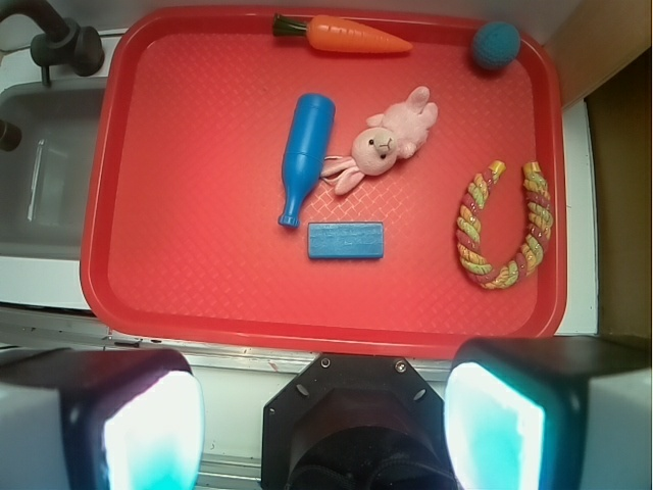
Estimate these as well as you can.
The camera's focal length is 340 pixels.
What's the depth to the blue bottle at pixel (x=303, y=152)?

262 mm

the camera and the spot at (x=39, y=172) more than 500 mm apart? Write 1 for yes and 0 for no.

0

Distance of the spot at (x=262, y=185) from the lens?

294 mm

